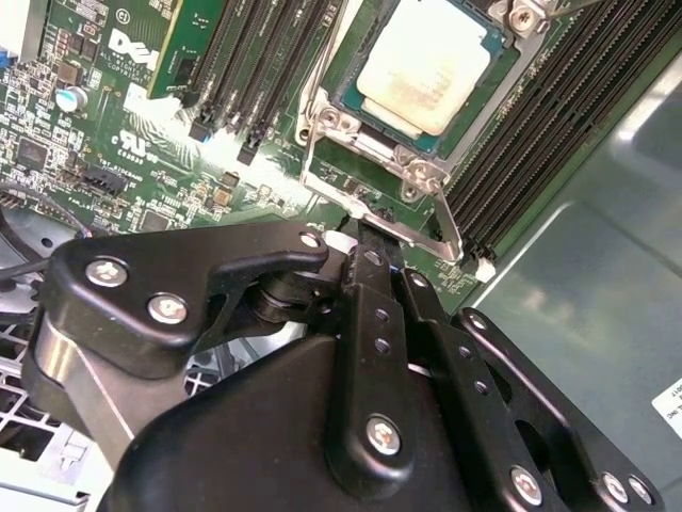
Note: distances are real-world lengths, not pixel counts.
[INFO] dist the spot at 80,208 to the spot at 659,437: 0.242 metres
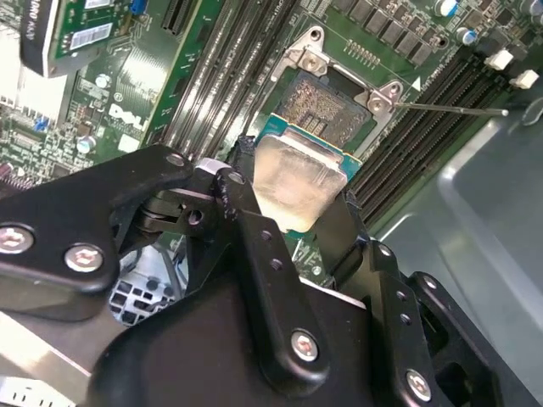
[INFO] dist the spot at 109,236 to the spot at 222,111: 0.147 metres
